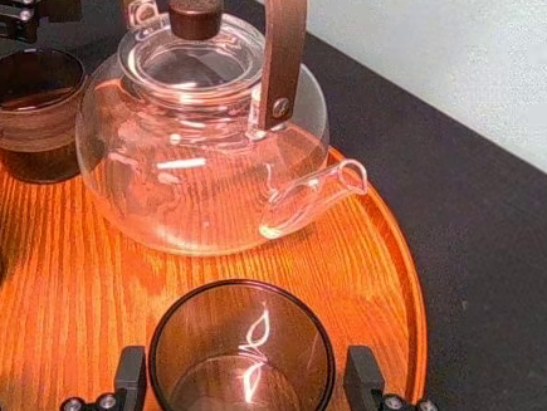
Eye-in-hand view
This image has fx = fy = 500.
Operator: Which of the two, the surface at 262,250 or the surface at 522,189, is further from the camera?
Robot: the surface at 522,189
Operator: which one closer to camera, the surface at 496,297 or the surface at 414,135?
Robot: the surface at 496,297
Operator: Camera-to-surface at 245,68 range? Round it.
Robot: approximately 24 centimetres
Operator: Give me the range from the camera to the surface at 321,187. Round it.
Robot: approximately 23 centimetres
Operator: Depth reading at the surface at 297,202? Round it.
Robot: approximately 25 centimetres
